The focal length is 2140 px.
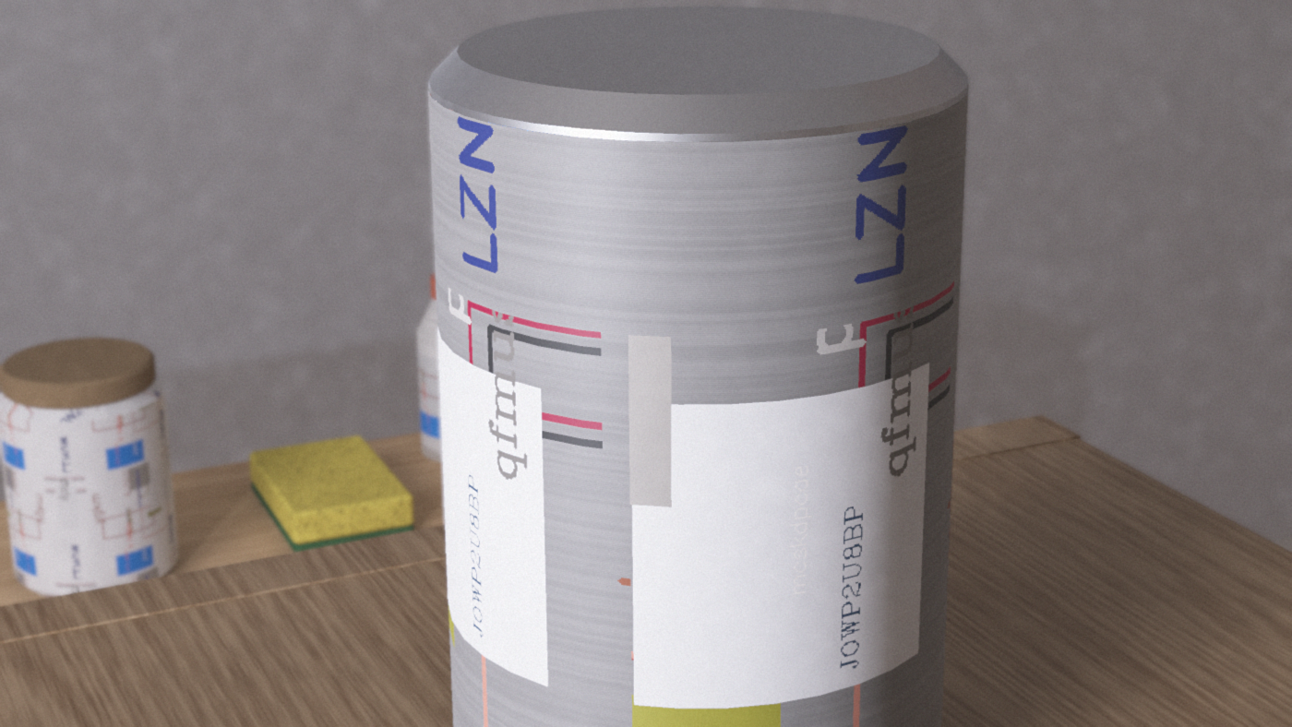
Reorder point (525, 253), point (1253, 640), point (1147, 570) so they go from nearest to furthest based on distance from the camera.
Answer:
point (525, 253), point (1253, 640), point (1147, 570)

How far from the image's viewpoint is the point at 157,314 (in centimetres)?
251.0

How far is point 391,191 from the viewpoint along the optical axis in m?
2.59

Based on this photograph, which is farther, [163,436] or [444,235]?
[163,436]

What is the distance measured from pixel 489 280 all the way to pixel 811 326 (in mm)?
43

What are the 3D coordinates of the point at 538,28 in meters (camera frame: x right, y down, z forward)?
(-0.015, -0.048, 0.307)

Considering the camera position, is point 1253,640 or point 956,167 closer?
point 956,167

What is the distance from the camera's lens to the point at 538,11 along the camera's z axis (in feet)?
8.54

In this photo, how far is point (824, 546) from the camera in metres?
0.28

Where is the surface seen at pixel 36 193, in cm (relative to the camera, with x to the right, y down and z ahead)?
(-68.8, -19.2, 240.9)

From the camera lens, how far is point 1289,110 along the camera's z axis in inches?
124.38

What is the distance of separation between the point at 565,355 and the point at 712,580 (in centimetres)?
3.5

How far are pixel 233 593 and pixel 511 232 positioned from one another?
138mm

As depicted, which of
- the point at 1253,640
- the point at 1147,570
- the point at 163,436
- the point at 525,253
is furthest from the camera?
the point at 163,436

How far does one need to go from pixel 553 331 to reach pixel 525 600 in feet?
0.13

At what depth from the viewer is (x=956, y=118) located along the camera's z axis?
0.920ft

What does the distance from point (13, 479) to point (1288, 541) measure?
2.733 feet

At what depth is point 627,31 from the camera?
0.996 feet

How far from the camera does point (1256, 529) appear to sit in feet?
11.10

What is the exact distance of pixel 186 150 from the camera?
2.47 metres

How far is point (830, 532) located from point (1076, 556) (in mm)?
131

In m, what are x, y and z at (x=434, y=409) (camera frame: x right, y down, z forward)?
(-0.134, 0.029, 1.353)

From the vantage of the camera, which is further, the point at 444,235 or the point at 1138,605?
the point at 1138,605
